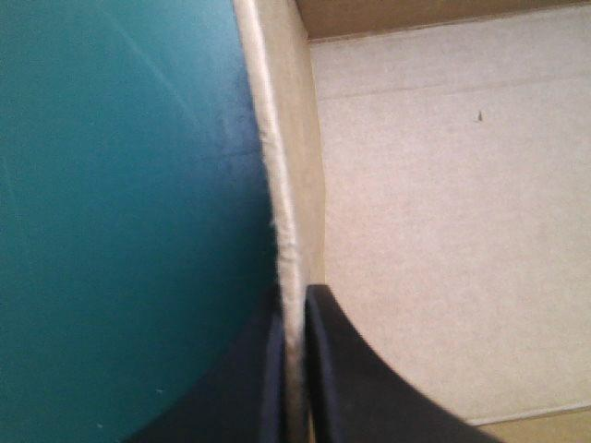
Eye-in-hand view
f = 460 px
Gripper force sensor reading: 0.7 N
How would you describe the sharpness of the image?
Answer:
The image is somewhat soft and lacks fine detail.
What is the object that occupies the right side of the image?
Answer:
An open cardboard box
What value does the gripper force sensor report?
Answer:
0.7 N
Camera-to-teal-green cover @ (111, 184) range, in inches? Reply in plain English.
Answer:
The distance between the camera and the teal-green cover @ (111, 184) comes out to 7.5 inches.
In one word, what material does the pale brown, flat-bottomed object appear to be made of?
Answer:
Cardboard
